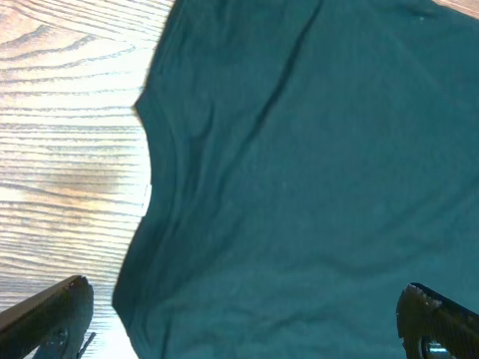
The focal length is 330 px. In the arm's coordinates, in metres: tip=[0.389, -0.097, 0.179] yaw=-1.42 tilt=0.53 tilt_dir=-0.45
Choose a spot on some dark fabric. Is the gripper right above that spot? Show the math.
Dark fabric: pixel (353, 119)
Going straight down, the gripper lands at: (176, 215)
Gap right in the image ≈ 0.171 m
Gap up in the image ≈ 0.090 m
Image right, in the arm's axes = (cos(yaw), sin(yaw)) = (cos(-1.42), sin(-1.42)) = (0.150, -0.989)
Image up, in the arm's axes = (-sin(yaw), cos(yaw)) = (0.989, 0.150)
Move = gap right · image right + gap up · image up = 0.171 · (0.150, -0.989) + 0.090 · (0.989, 0.150) = (0.115, -0.156) m
Goal = tip + move = (0.389, -0.097) + (0.115, -0.156) = (0.504, -0.253) m
Distance to move = √(0.115² + (-0.156)²) = 0.194 m
Lined up (within 0.02 m)? 0.194 ≥ 0.02, so no
